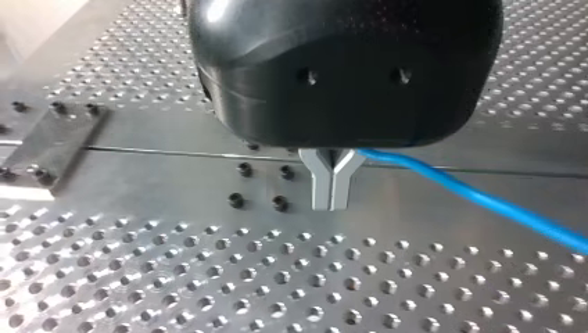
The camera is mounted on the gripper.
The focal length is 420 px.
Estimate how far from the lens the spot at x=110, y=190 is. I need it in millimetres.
296
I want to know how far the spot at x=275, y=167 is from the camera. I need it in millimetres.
308
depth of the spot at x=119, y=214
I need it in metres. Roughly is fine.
0.28
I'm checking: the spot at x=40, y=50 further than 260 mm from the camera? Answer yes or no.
Yes.
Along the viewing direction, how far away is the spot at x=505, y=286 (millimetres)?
236
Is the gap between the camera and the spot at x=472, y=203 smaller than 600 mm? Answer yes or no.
Yes.
